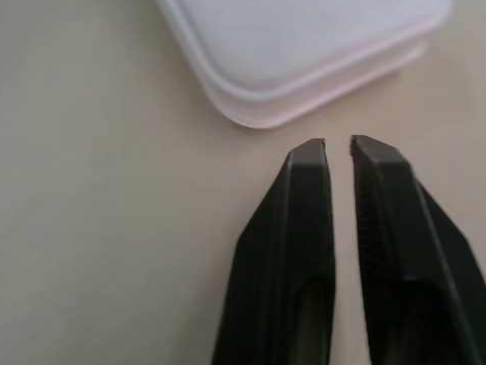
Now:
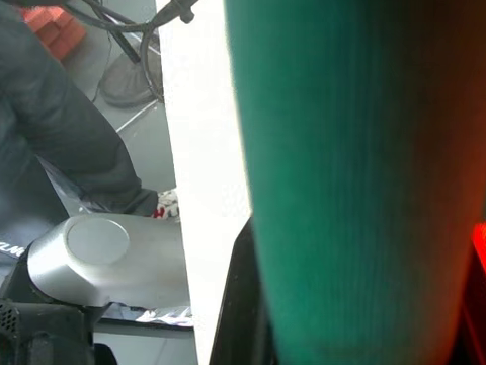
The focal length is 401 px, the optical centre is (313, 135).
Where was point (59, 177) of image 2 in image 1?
out of view
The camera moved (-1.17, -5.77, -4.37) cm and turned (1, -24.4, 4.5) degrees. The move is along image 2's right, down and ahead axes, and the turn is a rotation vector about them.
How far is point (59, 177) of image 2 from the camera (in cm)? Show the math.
Match in image 1: out of view, so can't triangulate
Estimated depth ≈ 83.5 cm
